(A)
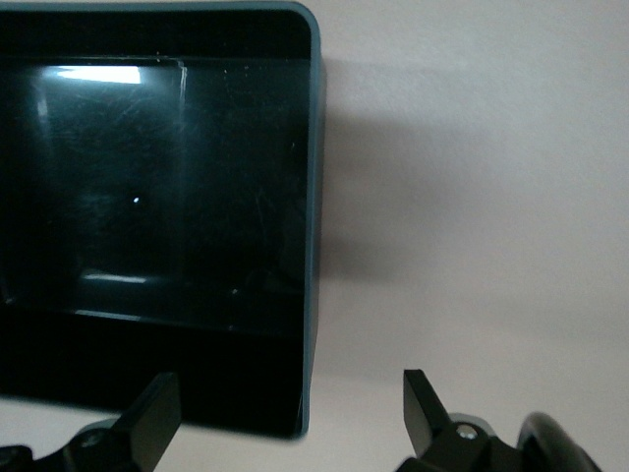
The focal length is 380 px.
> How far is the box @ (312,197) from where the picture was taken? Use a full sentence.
Seen from the camera, the box @ (312,197) lies at a depth of 7.6 inches.
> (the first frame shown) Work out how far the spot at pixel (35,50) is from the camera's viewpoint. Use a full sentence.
As far as I can tell, the spot at pixel (35,50) is 11.1 inches from the camera.
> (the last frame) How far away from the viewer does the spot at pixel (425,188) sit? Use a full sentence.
Seen from the camera, the spot at pixel (425,188) lies at a depth of 11.2 inches.
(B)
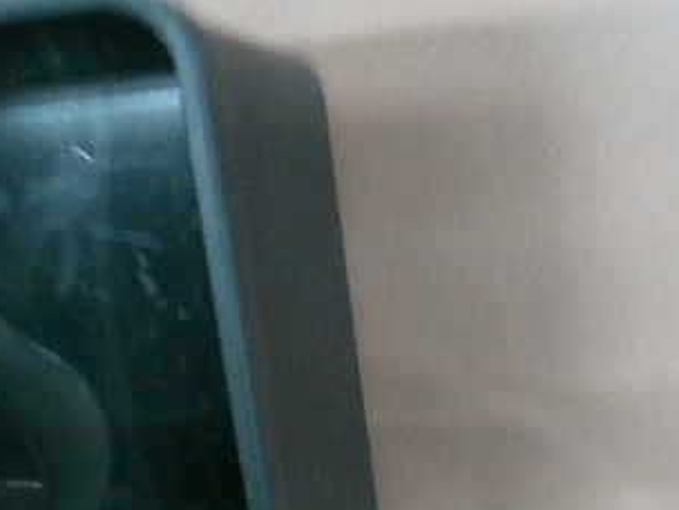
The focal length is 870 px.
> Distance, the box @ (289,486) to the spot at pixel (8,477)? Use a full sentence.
Measured in 3D, the distance from the box @ (289,486) to the spot at pixel (8,477) is 6.0 inches.
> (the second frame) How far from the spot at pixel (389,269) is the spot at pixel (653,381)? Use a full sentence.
A string stretched from the spot at pixel (653,381) to the spot at pixel (389,269) would measure 3.0 inches.
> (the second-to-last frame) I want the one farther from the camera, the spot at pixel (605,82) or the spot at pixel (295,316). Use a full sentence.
For the spot at pixel (605,82) versus the spot at pixel (295,316), the deeper object is the spot at pixel (295,316).
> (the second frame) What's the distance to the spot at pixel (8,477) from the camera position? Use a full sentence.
The estimated depth of the spot at pixel (8,477) from the camera is 10.2 inches.
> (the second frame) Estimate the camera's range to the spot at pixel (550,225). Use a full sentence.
The distance from the camera to the spot at pixel (550,225) is 8.8 inches.
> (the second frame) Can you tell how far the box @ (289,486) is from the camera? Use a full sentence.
The box @ (289,486) lies at roughly 5.5 inches from the camera.
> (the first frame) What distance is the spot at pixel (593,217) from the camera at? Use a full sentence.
Along the camera's viewing axis, the spot at pixel (593,217) is 10.8 inches out.
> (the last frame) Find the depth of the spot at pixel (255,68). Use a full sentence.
The distance from the camera to the spot at pixel (255,68) is 5.9 inches.
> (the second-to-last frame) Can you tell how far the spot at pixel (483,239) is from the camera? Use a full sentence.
The estimated depth of the spot at pixel (483,239) from the camera is 11.4 inches.
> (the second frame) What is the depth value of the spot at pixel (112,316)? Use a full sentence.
The depth of the spot at pixel (112,316) is 9.5 inches.
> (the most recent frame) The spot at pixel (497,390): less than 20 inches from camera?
yep
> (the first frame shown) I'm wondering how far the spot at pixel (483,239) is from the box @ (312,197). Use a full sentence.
As the crow flies, the box @ (312,197) to the spot at pixel (483,239) is 6.5 inches.
